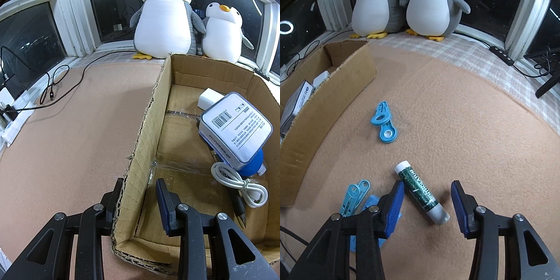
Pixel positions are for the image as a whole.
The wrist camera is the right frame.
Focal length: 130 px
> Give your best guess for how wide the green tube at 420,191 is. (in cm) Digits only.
1.6
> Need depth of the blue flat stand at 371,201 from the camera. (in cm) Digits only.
11.6
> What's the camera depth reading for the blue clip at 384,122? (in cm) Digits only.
12.0
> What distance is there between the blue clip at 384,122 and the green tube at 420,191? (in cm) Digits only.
7.2
